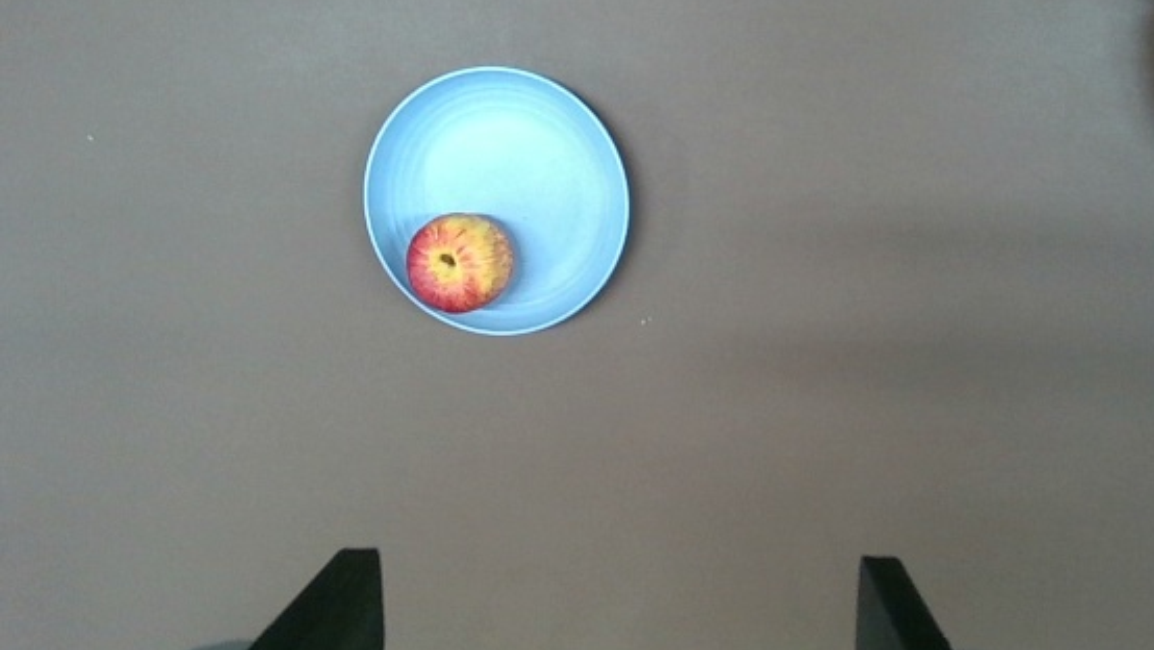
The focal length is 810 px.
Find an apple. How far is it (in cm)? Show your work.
Pixel: (461, 259)
Edge pixels: (407, 264), (513, 264)
Apparent span = 513 − 407 = 106 px
Actual span ≈ 7.5 cm
Distance = focal length × actual span / apparent span = 810 × 7.5 / 106 = 57.3 cm
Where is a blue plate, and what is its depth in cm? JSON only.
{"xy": [532, 163], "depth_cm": 61.1}
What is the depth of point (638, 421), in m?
0.657
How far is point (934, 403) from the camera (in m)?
0.645
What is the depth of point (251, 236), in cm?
63.6
